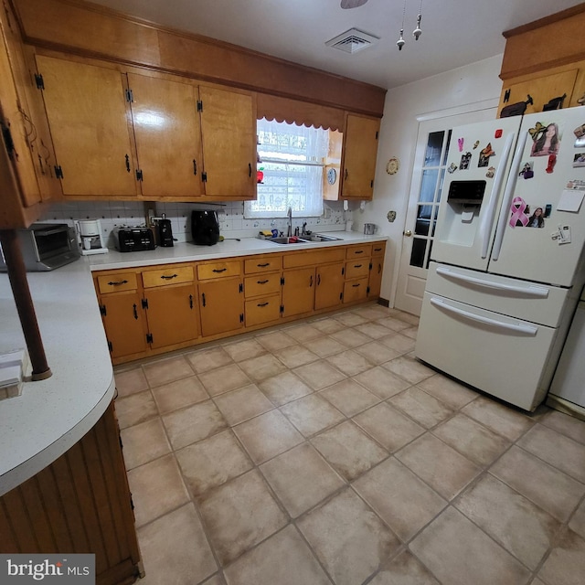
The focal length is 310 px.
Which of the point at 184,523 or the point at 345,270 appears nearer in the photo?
the point at 184,523

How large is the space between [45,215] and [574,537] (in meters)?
3.75

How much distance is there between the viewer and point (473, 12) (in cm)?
200

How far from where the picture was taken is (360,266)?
3.70m

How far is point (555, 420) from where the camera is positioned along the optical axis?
2039 millimetres

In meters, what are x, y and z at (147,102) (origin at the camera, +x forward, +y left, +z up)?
(2.34, 1.10, 1.43)

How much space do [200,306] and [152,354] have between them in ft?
1.80

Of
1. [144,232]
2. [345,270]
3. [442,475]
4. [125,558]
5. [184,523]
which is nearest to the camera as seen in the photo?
[125,558]

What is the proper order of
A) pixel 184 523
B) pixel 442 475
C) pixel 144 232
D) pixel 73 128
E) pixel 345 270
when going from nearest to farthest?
pixel 184 523, pixel 442 475, pixel 73 128, pixel 144 232, pixel 345 270

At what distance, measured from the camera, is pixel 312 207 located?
3.83 m

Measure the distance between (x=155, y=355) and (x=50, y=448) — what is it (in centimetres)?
206

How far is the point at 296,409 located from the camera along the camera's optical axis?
6.79ft

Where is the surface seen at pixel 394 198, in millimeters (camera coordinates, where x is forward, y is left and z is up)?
(3662, -1209, 1111)

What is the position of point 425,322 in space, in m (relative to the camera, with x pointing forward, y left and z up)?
(2.55, -1.10, -0.25)

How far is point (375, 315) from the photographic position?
370cm

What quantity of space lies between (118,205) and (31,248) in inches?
38.9

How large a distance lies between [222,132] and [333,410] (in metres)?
2.42

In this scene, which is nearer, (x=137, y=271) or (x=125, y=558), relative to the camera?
(x=125, y=558)

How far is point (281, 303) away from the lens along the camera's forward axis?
318cm

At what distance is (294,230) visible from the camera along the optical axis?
12.2ft

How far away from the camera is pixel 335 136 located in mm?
3551

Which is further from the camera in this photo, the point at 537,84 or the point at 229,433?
the point at 537,84

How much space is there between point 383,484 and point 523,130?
2.16m
